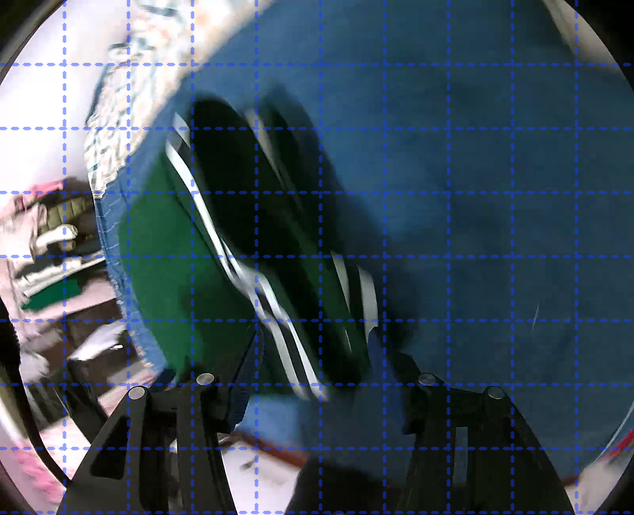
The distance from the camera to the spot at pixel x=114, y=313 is 5.7ft.
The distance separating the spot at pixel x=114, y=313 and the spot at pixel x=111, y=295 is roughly 0.9ft.
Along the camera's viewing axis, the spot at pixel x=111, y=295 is 5.3ft out.
